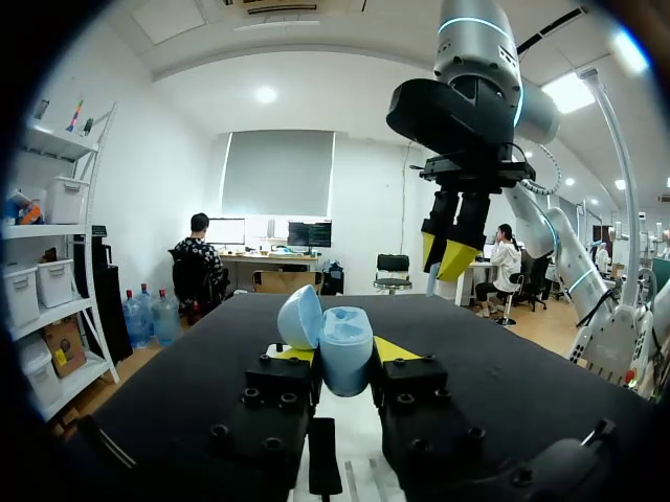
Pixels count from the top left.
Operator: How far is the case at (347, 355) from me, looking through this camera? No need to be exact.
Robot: 3 inches
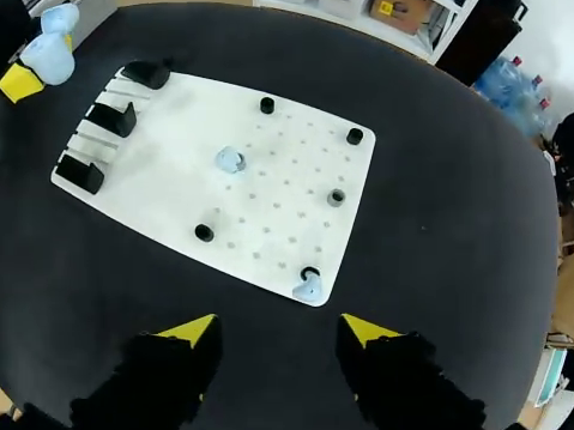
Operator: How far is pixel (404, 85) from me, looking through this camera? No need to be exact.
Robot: 10 inches
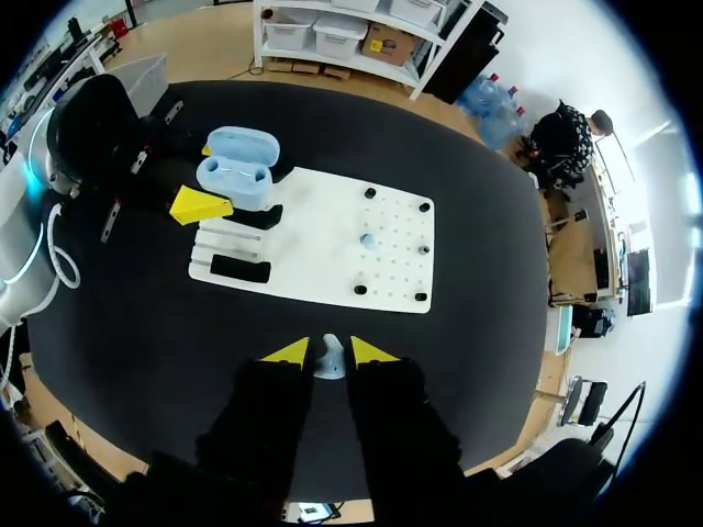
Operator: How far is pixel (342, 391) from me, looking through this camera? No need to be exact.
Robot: 10 inches
